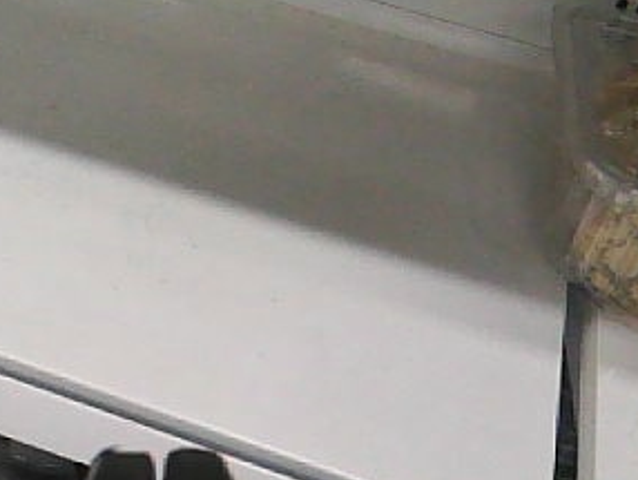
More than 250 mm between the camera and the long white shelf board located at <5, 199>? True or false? true
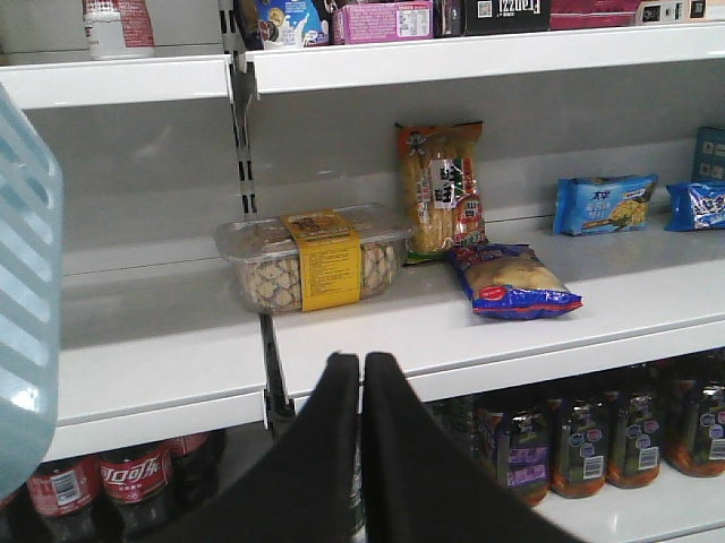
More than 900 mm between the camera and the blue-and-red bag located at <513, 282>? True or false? false
